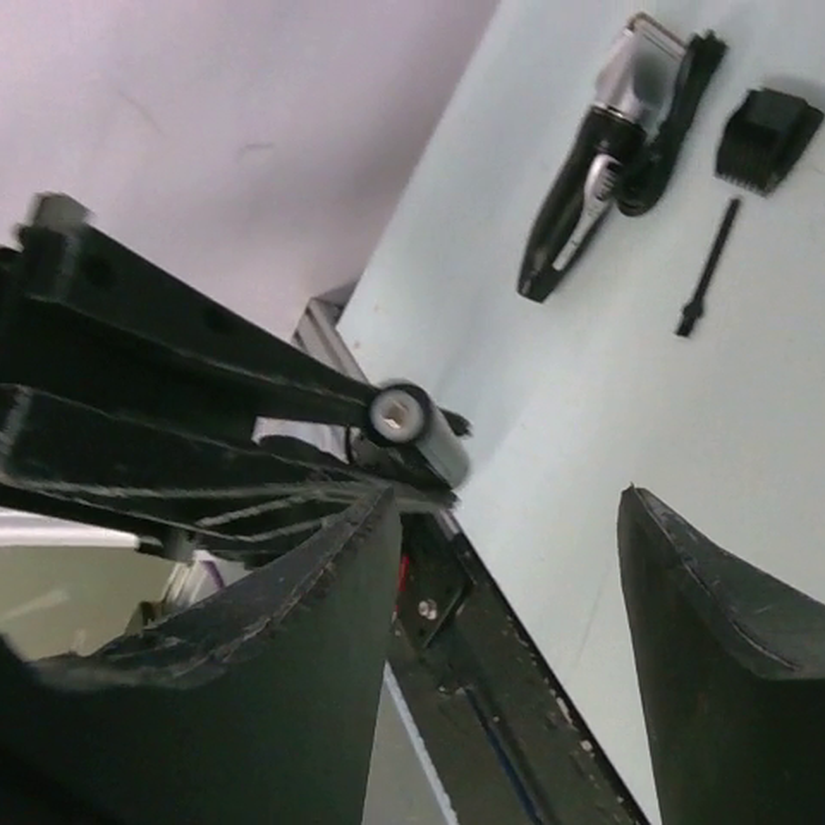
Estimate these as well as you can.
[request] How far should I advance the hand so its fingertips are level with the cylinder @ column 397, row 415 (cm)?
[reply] about 3.5 cm
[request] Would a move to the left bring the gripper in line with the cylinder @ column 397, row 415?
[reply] yep
